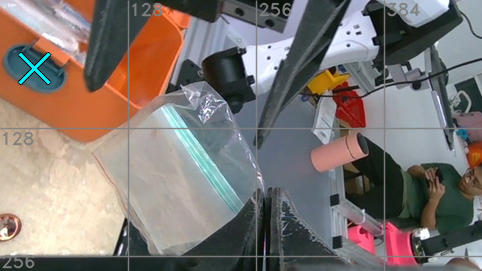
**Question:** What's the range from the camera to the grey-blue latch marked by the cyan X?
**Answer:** Estimated at 12.2 inches.

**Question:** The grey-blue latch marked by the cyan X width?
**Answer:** 1.3 inches, roughly.

